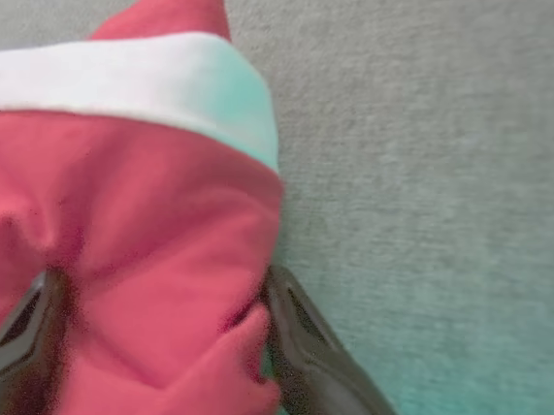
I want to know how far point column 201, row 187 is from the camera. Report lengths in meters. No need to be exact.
0.09 meters
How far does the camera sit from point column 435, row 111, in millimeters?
127 millimeters
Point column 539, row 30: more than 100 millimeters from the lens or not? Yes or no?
Yes
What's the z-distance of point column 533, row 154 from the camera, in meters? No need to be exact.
0.12 meters
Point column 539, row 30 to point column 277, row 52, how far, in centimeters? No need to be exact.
7 centimeters
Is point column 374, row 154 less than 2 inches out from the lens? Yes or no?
No
